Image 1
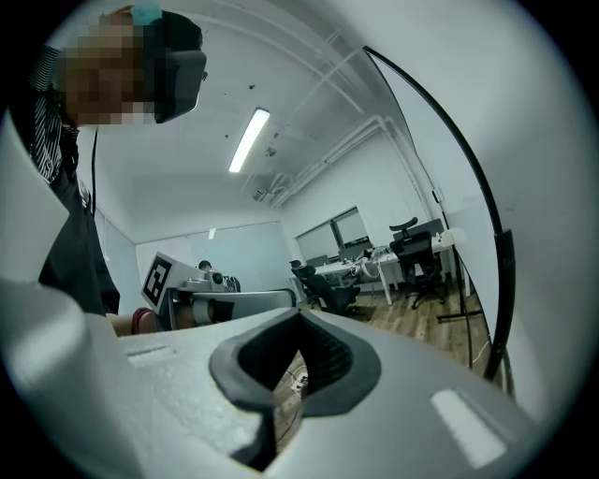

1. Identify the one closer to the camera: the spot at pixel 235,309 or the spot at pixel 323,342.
The spot at pixel 323,342
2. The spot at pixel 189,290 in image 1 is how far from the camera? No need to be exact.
15 cm
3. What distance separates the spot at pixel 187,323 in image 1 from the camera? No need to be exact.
13 cm
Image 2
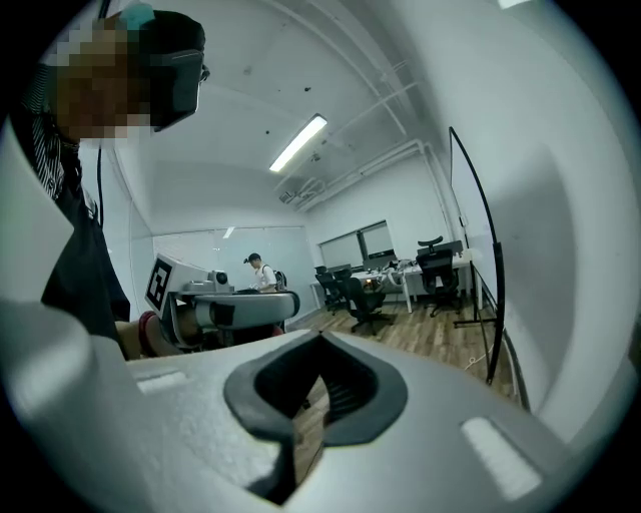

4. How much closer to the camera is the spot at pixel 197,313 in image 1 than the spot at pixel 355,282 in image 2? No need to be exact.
192 cm
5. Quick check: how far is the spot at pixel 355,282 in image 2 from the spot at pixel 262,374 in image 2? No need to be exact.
208 cm
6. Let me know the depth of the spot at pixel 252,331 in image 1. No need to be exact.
7 cm
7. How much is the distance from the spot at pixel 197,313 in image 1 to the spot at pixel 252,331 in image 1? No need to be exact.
12 cm
